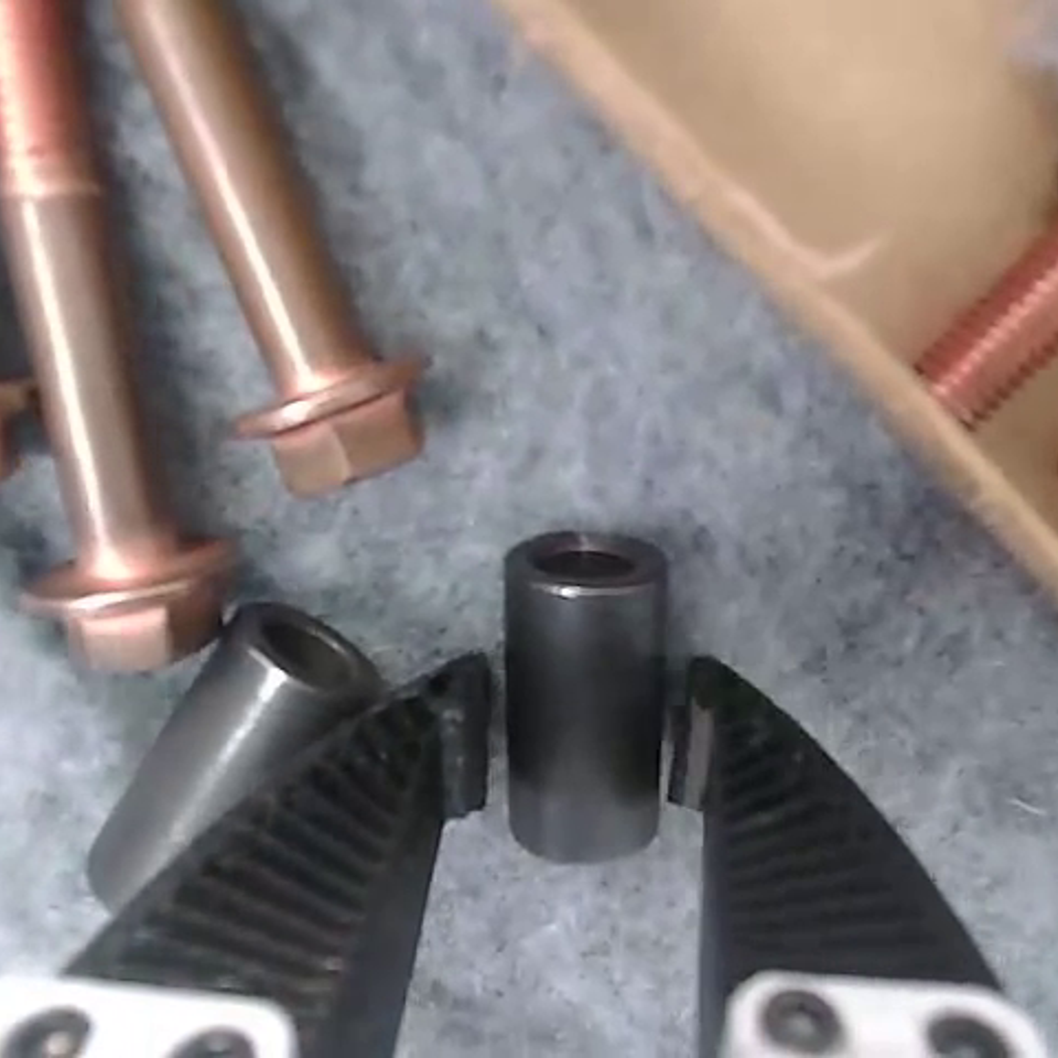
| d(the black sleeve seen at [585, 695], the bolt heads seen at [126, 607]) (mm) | 49 |
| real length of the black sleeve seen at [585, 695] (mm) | 38 |
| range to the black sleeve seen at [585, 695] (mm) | 109 |
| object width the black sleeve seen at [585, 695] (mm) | 18 |
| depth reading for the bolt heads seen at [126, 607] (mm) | 104 |
